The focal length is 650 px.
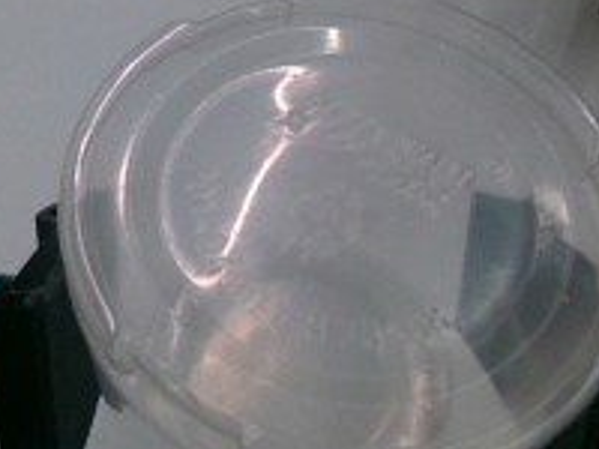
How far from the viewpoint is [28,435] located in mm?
80

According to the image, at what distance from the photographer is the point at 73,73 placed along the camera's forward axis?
366mm

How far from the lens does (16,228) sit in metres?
0.312

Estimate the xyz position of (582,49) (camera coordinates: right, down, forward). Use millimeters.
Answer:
(169, -105, 410)

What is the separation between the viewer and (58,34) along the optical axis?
0.380 metres

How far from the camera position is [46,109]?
1.151 ft

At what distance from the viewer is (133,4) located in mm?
398

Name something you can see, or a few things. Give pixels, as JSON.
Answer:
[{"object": "topmost cup", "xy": [339, 234]}]

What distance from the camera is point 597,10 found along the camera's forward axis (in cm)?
42.8

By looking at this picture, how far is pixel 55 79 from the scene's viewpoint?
1.188ft

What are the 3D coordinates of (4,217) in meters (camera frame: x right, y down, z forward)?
(-0.149, -0.004, 0.315)
